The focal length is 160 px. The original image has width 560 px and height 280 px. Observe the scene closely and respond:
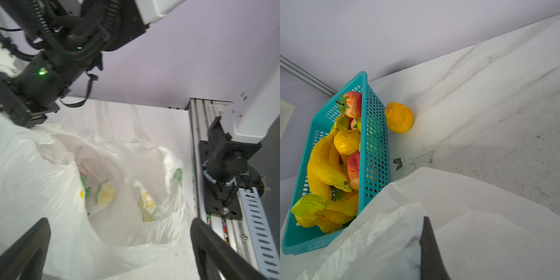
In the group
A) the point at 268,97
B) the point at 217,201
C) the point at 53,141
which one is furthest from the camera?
the point at 217,201

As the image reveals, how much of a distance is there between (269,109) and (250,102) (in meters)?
0.028

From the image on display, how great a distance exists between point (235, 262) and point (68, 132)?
0.763 feet

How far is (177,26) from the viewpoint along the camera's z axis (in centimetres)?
47.9

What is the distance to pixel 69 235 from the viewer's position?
0.516ft

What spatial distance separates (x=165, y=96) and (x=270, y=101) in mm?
420

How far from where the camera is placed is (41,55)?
0.633 feet

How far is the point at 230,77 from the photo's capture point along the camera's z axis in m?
0.574

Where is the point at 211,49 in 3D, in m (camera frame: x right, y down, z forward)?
(0.219, -0.263, 0.517)

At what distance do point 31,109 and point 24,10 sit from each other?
0.106 metres

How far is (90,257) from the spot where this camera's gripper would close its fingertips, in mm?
99

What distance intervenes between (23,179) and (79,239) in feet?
0.282

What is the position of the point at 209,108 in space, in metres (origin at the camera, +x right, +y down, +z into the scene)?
(0.248, -0.109, 0.610)

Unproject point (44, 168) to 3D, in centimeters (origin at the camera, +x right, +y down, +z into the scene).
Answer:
(-10.4, 2.9, 16.0)

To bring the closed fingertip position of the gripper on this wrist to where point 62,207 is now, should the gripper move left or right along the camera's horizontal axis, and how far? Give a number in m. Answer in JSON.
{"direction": "left", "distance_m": 0.071}

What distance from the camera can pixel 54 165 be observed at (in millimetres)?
164

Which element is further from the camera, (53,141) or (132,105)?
(132,105)

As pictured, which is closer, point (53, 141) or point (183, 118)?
point (53, 141)

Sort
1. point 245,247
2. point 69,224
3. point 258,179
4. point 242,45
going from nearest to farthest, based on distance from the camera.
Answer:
point 69,224 → point 245,247 → point 258,179 → point 242,45

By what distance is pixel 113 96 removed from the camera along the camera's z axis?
0.666 metres

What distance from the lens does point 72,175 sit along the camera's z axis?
0.174 meters

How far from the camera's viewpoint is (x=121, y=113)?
1.869 feet

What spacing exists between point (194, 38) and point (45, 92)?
47.5 cm

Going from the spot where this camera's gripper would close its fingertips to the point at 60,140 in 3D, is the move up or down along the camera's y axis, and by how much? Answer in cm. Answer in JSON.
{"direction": "up", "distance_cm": 4.9}

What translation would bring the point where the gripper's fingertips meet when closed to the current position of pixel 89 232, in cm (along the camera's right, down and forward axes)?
(-4.2, 4.2, 6.9)

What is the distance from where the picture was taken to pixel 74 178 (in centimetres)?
17.5

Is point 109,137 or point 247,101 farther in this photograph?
point 109,137
